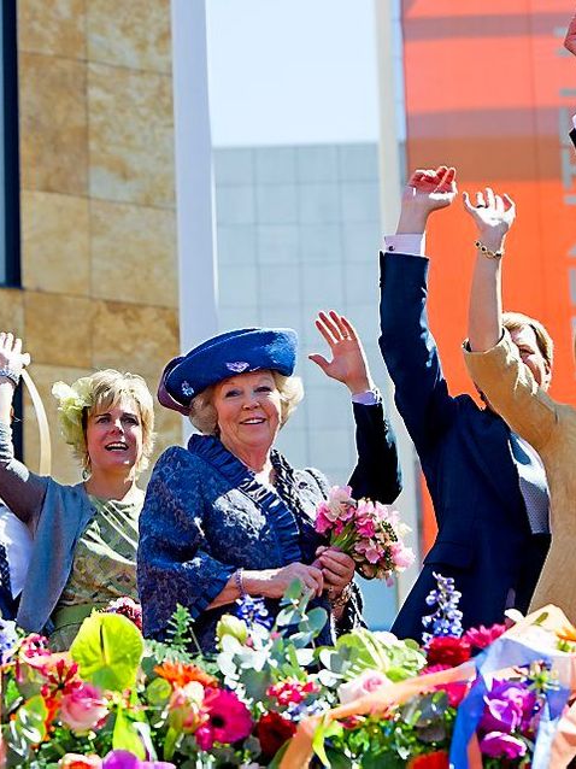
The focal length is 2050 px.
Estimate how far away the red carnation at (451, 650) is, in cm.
306.4
